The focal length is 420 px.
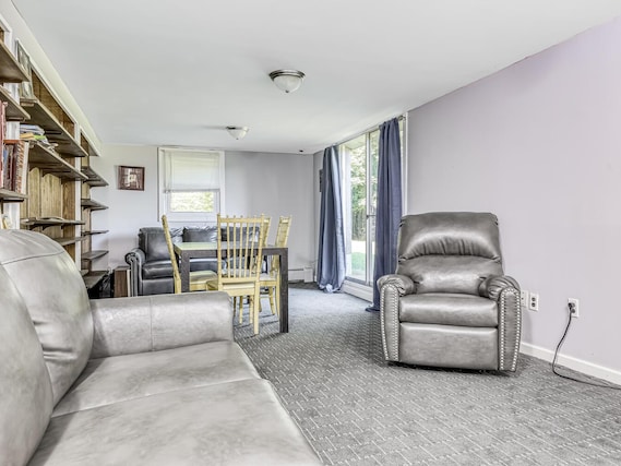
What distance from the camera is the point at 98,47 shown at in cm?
278

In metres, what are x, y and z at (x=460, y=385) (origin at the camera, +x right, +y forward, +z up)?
(0.87, 2.42, -0.88)

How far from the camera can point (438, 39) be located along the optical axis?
2.66 m

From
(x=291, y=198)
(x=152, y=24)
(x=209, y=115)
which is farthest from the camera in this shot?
(x=291, y=198)

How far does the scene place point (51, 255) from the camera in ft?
4.57

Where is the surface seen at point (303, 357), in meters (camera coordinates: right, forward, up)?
(-0.05, 2.97, -0.88)

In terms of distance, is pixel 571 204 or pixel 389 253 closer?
pixel 571 204

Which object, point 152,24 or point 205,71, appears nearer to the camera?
point 152,24

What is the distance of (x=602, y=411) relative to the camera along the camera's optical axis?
6.75 feet

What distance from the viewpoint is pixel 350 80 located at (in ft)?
11.2

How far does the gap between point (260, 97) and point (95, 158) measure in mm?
3284

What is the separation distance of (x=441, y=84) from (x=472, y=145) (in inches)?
22.9

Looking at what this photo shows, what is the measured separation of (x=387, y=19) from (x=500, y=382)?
7.26 ft

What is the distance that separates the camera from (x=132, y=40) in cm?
269

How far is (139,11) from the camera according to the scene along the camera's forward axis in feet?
7.62

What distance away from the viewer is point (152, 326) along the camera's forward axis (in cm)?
164

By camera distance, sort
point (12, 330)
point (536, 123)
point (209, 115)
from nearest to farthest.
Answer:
point (12, 330), point (536, 123), point (209, 115)

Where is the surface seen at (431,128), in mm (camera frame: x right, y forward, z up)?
(1181, 4067, 1020)

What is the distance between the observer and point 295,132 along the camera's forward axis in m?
5.36

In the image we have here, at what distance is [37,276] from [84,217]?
4.56 metres

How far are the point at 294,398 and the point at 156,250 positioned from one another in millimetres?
3878

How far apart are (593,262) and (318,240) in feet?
14.8

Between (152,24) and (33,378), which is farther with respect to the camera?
(152,24)
